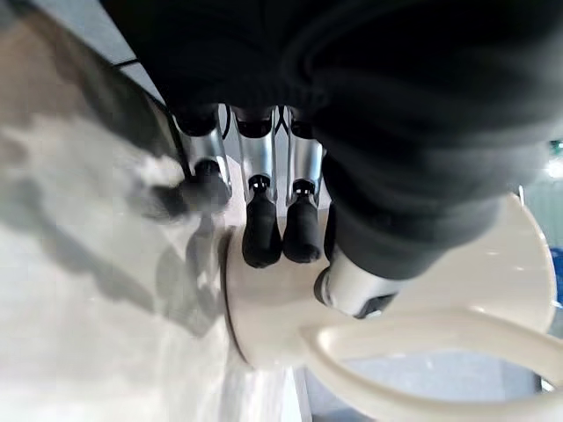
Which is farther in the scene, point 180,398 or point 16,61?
point 180,398

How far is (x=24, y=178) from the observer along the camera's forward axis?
5.6 cm

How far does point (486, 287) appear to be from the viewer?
14.1 cm

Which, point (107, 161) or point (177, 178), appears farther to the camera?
point (177, 178)

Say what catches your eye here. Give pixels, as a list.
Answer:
- cup [289, 316]

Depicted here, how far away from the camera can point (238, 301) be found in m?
0.158

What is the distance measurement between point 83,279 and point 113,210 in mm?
21

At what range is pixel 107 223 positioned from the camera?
0.077 metres

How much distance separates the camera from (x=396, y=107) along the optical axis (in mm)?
50

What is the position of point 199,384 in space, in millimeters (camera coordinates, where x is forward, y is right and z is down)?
(119, -38, 69)

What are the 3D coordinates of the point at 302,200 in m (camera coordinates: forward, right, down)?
(0.141, 0.008, -0.014)

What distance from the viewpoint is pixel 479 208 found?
0.060 m

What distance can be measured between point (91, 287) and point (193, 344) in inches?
2.38

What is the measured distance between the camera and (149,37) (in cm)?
5.9

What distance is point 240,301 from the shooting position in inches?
6.22

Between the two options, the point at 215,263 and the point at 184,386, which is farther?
the point at 215,263

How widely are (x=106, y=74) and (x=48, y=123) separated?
3.0 centimetres

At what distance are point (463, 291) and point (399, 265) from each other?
94 millimetres
